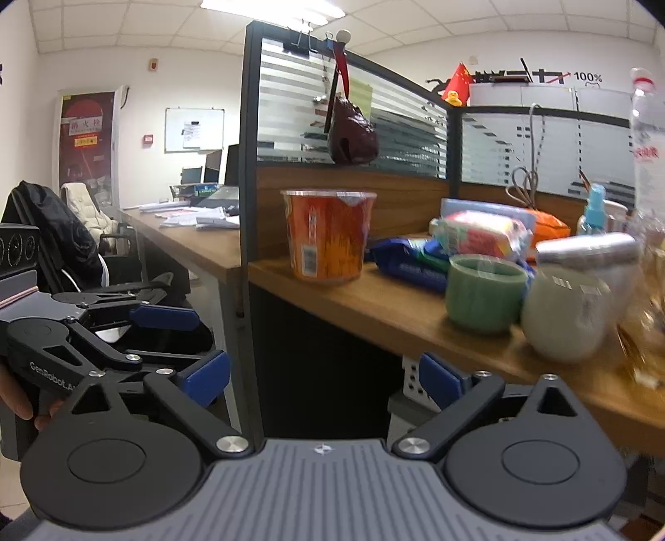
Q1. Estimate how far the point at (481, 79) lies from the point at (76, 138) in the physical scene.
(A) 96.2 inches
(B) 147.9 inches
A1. (B)

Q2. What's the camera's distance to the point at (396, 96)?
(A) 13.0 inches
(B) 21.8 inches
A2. (B)

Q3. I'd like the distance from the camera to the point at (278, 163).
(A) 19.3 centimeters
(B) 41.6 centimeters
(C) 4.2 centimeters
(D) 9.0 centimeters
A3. (B)

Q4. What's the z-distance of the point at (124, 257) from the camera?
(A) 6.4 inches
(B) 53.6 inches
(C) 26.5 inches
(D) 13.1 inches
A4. (B)

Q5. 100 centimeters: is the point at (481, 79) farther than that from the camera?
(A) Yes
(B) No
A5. (A)

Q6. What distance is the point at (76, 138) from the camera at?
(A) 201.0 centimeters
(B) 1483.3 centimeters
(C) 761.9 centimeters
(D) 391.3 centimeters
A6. (A)

